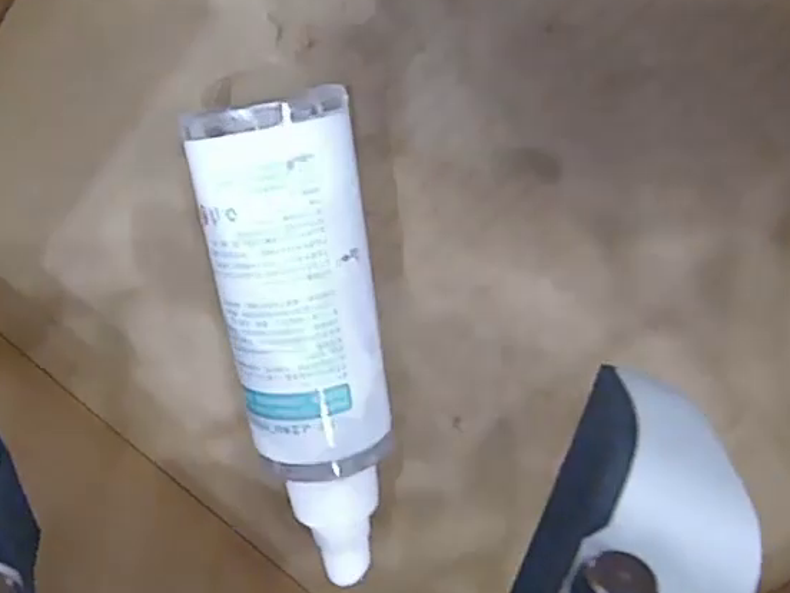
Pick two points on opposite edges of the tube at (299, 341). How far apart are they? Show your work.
Physical size ≈ 3.8 cm
Endpoints: (233, 353), (378, 327)
Size in the image = √((378 - 233)² + (353 - 327)²) = 147 px
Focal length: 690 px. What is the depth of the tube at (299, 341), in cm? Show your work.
Distance = focal length · physical size / size in the image = 690 · 3.8 / 147 = 17.8 cm
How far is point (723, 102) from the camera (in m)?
0.167
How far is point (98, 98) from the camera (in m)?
0.187
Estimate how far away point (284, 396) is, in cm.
17.6
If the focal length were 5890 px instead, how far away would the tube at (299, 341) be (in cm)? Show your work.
Distance = focal length · physical size / size in the image = 5890 · 3.8 / 147 = 152.3 cm
